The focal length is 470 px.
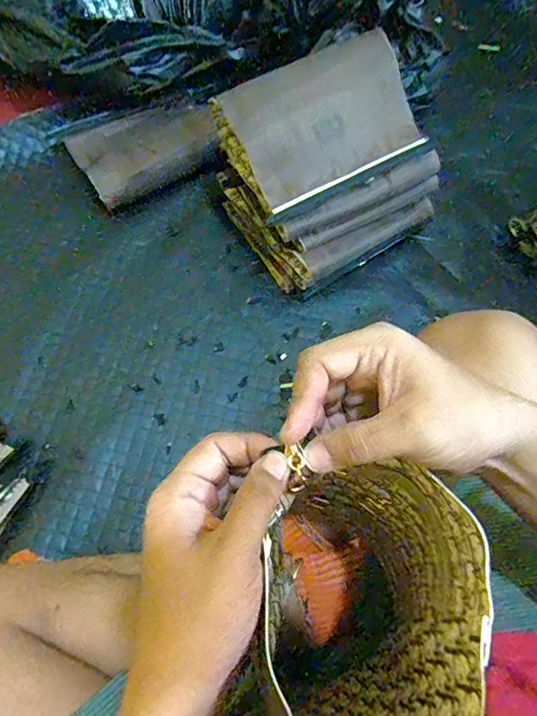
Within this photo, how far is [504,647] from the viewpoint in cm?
35.0

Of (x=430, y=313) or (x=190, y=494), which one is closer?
(x=190, y=494)

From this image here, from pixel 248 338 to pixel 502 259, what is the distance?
467 millimetres

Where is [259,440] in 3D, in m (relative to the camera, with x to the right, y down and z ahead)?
(-0.005, 0.045, 0.259)

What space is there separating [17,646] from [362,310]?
1.823ft

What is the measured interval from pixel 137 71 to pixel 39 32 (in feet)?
0.518

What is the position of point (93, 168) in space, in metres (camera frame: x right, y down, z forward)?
(-0.299, -0.323, 0.800)

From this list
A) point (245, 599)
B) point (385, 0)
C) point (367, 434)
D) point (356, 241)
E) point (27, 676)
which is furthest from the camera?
point (385, 0)

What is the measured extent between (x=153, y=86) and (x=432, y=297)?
568 millimetres

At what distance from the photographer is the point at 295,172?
60.6 cm

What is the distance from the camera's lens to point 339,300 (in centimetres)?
68.7

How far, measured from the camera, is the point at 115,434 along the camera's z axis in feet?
1.982

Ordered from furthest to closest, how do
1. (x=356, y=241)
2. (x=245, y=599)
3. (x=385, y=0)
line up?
(x=385, y=0) > (x=356, y=241) > (x=245, y=599)

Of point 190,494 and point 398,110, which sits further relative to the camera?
point 398,110

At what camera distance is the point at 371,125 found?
2.012 feet

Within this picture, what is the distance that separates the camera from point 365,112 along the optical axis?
60.6 cm

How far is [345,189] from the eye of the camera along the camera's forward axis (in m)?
0.629

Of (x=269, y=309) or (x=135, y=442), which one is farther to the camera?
(x=269, y=309)

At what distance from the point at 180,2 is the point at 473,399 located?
870mm

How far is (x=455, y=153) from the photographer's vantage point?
84.3 centimetres

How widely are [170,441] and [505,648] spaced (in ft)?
1.336

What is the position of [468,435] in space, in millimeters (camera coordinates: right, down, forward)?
(100, 39, 234)

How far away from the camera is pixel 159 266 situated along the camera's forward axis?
729mm
